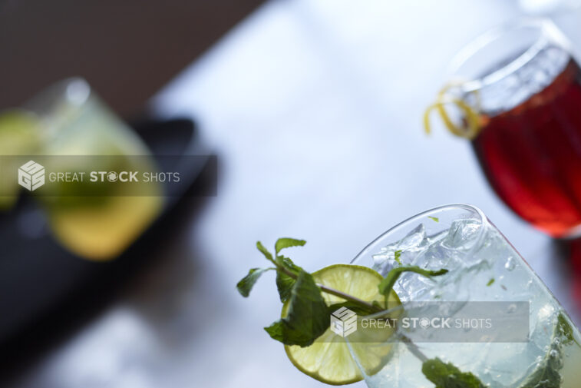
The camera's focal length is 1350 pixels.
Not the length, the width: how wide is the lemon twist garnish? Report lengths in centimeters.
Answer: 1.5
